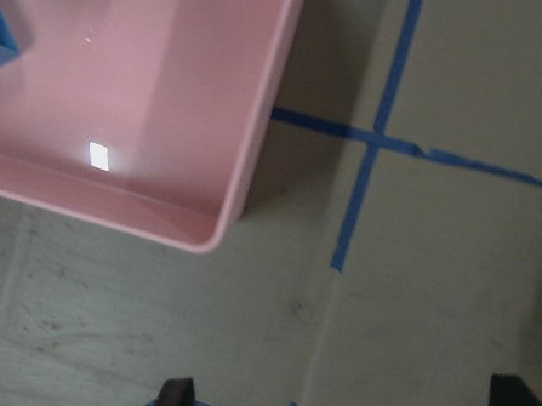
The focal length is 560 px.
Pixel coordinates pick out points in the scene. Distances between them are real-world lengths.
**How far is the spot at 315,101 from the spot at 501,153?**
Around 14.3 cm.

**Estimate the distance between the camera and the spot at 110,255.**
Around 45.1 cm.

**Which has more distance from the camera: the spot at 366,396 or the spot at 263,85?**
The spot at 366,396.

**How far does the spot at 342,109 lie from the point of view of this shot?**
Around 42.4 cm.

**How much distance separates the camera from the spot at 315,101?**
Around 42.6 cm.

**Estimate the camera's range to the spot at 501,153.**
Around 41.0 cm.

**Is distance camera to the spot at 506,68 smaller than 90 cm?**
Yes.

